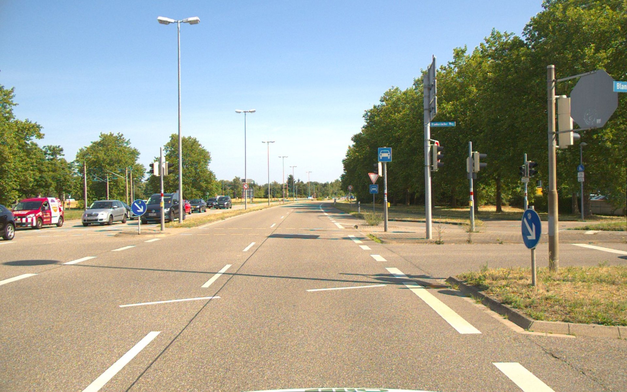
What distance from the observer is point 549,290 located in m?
7.71

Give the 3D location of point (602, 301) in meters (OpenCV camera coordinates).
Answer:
(3.69, 1.35, 6.85)

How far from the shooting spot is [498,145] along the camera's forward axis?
39028mm

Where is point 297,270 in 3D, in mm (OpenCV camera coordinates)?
(-433, 1551, 10981)

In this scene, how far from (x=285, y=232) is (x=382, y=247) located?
25.0 feet

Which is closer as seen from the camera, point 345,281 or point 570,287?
point 570,287

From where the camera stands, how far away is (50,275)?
33.5 ft

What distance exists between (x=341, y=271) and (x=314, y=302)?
3.15 meters

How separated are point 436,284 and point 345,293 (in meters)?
1.97

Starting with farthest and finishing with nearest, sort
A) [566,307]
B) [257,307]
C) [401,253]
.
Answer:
[401,253]
[257,307]
[566,307]

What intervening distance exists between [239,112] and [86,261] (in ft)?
149

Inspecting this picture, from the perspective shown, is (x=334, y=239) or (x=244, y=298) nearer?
(x=244, y=298)

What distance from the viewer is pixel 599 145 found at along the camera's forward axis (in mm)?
32077

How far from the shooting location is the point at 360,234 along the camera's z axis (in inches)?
847

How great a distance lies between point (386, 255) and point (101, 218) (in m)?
22.8

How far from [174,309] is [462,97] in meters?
44.9

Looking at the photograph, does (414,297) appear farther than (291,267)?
No

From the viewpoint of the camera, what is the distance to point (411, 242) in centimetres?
1747

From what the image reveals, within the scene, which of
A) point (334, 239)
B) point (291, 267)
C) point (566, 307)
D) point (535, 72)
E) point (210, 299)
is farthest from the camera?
point (535, 72)

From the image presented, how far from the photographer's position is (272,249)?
51.2 feet

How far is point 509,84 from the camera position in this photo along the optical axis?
34.1 m

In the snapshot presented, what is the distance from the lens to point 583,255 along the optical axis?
43.9 ft

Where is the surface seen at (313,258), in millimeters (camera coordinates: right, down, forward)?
(-114, 1563, 13214)
